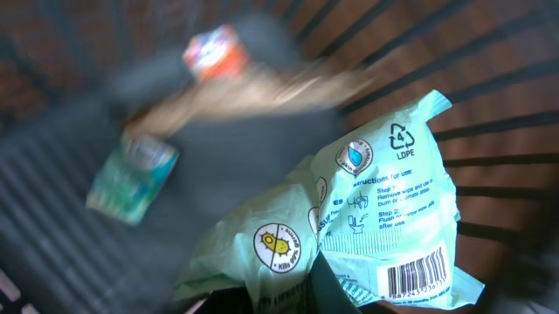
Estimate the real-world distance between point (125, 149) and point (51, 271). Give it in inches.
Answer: 5.1 inches
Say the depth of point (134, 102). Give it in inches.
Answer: 12.0 inches
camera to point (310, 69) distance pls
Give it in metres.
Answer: 0.361 metres
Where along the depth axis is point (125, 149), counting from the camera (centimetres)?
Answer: 29.4 centimetres
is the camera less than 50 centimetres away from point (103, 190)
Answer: yes
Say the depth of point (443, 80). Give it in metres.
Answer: 0.249 metres
